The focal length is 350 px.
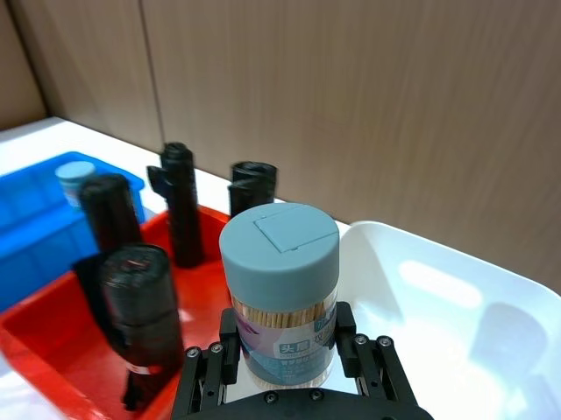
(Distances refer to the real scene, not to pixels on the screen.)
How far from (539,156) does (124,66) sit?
66.4 centimetres

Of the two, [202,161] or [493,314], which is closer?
[493,314]

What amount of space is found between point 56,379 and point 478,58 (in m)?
0.48

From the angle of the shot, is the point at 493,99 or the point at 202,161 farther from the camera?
the point at 202,161

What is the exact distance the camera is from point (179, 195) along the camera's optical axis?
1.266ft

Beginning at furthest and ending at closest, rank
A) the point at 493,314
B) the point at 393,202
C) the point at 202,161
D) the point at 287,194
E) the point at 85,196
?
the point at 202,161 → the point at 287,194 → the point at 393,202 → the point at 493,314 → the point at 85,196

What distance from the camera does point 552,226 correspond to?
38.8 cm

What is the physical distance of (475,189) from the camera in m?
0.42

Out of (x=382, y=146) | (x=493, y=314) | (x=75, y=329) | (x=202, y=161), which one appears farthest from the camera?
(x=202, y=161)

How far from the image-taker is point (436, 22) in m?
0.36

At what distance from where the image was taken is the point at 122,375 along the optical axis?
1.085 feet

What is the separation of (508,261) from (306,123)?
1.056 feet

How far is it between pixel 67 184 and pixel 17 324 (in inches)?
8.77

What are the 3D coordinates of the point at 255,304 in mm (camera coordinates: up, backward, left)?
(-33, -120, 8)

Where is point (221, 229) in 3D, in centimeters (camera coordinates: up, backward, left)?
(-2.4, -43.2, 7.2)

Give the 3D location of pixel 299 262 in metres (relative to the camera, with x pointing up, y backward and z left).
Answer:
(-0.017, -0.112, -0.007)

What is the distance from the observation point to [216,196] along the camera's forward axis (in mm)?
598

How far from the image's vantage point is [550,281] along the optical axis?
0.42 meters

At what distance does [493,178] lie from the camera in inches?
15.67

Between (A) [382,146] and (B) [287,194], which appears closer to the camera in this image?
(A) [382,146]

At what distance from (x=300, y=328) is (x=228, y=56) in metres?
0.48

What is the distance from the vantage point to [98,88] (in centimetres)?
70.8

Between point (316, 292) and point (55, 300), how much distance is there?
31.5 centimetres
